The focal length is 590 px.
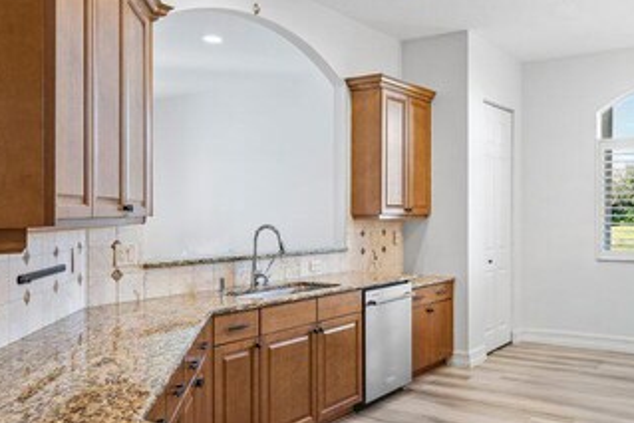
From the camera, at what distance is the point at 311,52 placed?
466cm

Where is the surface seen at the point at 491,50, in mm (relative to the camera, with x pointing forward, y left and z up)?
(5493, -1682, 1547)

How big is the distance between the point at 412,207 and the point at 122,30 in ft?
9.82

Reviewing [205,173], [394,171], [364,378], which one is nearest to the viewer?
[364,378]

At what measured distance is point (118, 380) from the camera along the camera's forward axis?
1925mm

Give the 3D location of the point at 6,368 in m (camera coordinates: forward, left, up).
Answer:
(2.14, 0.96, -0.50)

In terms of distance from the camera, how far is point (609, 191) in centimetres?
550

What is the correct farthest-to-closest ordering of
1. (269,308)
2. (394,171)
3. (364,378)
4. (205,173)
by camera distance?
(205,173) > (394,171) > (364,378) > (269,308)

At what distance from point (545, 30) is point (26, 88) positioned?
4.72m

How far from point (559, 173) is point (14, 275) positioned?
488 cm

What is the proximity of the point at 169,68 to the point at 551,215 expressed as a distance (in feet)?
12.9

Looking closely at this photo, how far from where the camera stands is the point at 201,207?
5.76 meters

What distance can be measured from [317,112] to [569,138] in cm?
256

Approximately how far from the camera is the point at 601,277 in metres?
5.47

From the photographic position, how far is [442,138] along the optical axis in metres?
5.24

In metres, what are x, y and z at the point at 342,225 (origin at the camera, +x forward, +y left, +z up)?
(4.87, -0.24, -0.11)

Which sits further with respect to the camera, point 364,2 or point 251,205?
point 251,205

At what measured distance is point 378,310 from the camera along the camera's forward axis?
4196mm

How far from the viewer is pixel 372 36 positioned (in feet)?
17.2

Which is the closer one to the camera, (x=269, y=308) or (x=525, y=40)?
(x=269, y=308)

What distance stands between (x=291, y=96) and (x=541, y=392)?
3421mm

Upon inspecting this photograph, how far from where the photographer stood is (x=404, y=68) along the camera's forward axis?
18.2 ft

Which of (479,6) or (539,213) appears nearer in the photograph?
(479,6)
